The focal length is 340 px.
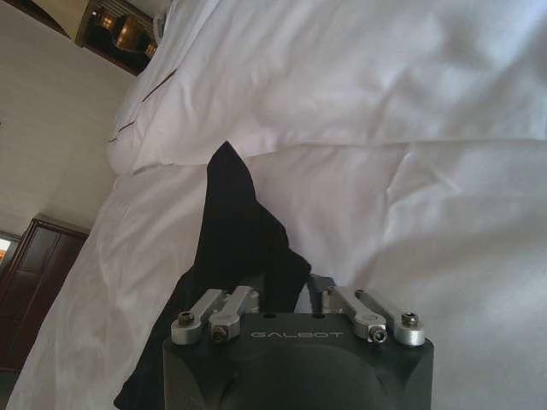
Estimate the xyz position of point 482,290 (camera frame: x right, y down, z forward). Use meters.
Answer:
(0.095, 0.037, 0.148)

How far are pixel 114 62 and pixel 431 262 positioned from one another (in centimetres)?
366.1

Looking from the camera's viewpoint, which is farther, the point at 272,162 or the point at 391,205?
the point at 272,162

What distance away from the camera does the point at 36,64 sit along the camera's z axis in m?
2.916

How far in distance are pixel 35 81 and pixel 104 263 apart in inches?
118.37

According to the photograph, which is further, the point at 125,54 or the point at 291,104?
the point at 125,54

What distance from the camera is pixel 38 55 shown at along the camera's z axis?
114.93 inches

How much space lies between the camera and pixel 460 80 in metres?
0.171

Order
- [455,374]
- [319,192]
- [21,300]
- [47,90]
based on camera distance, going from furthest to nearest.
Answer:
[47,90]
[21,300]
[319,192]
[455,374]

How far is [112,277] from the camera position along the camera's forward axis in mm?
659

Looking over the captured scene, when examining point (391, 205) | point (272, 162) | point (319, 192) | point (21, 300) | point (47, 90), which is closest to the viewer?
point (391, 205)

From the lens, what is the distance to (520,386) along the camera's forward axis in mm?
129

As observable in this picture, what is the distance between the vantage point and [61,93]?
3.020 meters

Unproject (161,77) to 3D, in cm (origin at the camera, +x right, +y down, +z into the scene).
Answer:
(-18.7, -22.3, 57.1)

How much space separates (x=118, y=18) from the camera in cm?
204.7

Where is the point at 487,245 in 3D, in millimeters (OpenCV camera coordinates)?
(100, 18, 153)

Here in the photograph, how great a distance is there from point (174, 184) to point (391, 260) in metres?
0.462

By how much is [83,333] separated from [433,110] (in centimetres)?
78.4

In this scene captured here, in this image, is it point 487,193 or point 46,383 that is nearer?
point 487,193

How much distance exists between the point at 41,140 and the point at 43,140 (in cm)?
1.3

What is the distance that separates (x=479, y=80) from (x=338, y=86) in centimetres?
9.0

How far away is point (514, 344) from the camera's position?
0.134 metres

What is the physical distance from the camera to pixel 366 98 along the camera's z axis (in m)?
0.221
